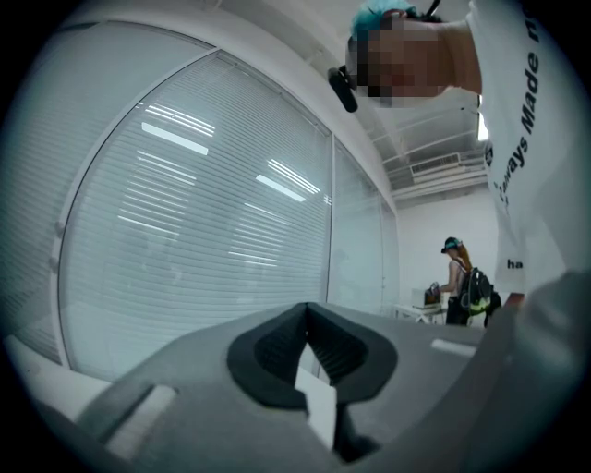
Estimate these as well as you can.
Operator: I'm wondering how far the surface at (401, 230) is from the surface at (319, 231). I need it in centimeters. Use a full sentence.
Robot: A straight line from the surface at (319, 231) to the surface at (401, 230) would be 307 centimeters long.
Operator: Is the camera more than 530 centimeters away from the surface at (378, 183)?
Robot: No
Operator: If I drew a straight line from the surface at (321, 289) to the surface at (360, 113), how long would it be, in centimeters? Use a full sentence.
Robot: The distance of the surface at (321, 289) from the surface at (360, 113) is about 308 centimeters.
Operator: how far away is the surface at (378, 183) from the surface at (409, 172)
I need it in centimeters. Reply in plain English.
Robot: Straight-line distance, the surface at (409, 172) to the surface at (378, 183): 163 centimeters.
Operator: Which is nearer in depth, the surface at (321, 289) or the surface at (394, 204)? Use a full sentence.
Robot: Out of the surface at (321, 289) and the surface at (394, 204), closest to the camera is the surface at (321, 289).
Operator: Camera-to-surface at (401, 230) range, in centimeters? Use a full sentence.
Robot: In camera coordinates, the surface at (401, 230) has a depth of 292 centimeters.
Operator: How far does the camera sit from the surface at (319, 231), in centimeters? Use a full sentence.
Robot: The camera's distance to the surface at (319, 231) comes out to 96 centimeters.
